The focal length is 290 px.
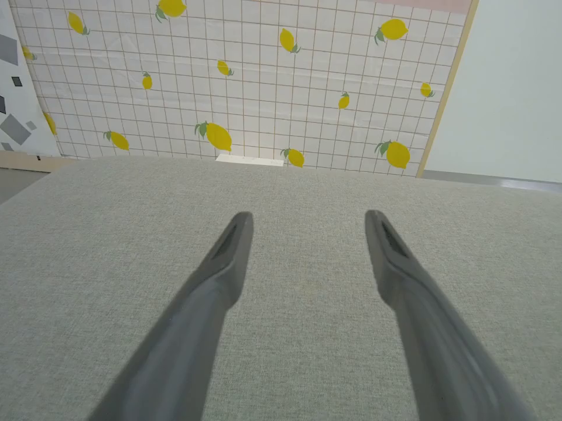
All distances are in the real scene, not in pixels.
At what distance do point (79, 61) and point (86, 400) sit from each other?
3.289ft

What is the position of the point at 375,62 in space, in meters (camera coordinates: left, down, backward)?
(-0.267, -0.420, -0.776)

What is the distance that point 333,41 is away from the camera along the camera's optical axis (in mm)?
758

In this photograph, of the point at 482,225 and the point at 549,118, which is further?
the point at 549,118

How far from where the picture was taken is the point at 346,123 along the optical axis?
883 millimetres

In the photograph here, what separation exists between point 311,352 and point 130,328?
13.0 cm

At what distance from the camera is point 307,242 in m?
0.287

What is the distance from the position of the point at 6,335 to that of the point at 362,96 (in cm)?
87.8

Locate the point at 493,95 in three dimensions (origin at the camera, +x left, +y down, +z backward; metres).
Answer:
(-0.758, -0.413, -0.945)

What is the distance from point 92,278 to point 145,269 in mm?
42

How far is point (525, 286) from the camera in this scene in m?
0.243

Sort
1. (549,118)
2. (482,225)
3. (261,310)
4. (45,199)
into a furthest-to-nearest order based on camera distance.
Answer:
(549,118), (45,199), (482,225), (261,310)

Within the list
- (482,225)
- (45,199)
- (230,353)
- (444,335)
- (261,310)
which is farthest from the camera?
(45,199)

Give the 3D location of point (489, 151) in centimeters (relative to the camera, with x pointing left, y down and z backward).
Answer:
(-82.4, -23.2, -106.2)

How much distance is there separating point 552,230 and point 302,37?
2.367ft

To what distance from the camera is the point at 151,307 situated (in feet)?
0.739

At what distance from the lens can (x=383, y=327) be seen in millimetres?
211

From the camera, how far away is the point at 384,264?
0.083 m

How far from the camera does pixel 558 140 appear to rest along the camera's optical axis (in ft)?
3.300

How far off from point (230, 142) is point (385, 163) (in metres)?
0.524

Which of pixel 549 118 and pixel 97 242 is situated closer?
pixel 97 242

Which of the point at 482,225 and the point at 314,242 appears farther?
the point at 482,225

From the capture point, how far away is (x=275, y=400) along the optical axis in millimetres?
175
